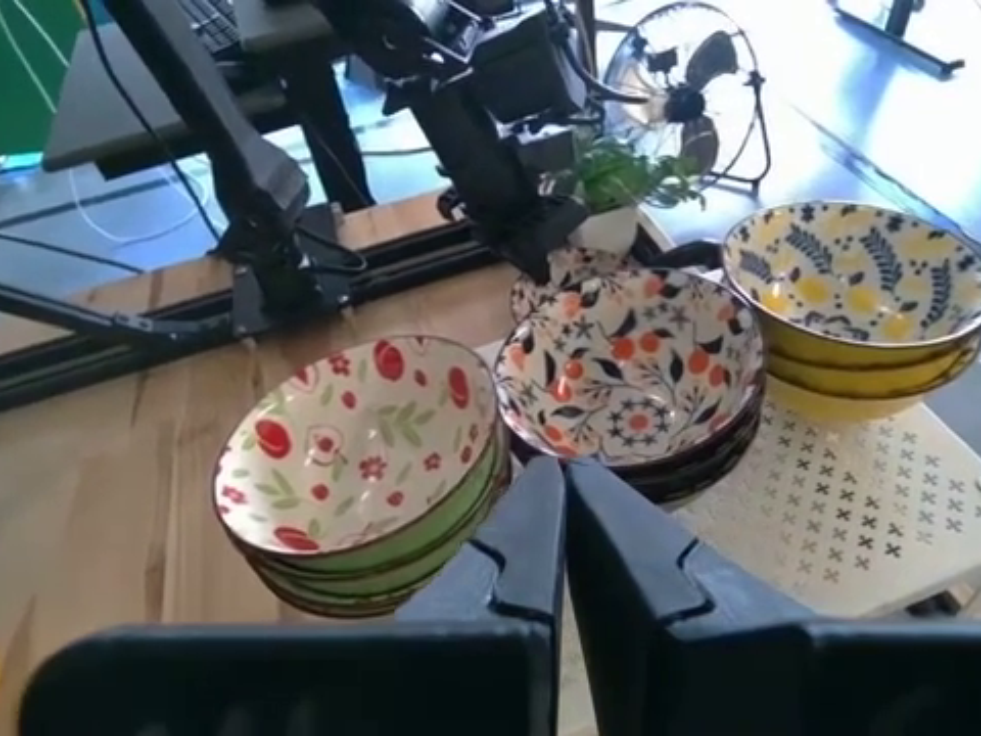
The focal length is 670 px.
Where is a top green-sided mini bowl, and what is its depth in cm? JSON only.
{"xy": [350, 456], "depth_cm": 31.4}
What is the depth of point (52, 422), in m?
0.662
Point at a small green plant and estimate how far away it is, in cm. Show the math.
Position in the image: (622, 176)
Edge pixels: (624, 141), (629, 205)
Size in the image = sqrt((629 - 624)^2 + (205 - 141)^2) = 64 px
Real size: about 5.9 cm
Distance from the camera = focal length * real size / size in the image = 670 * 5.9 / 64 = 61.8 cm
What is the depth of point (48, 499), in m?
0.590
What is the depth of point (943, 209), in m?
2.201
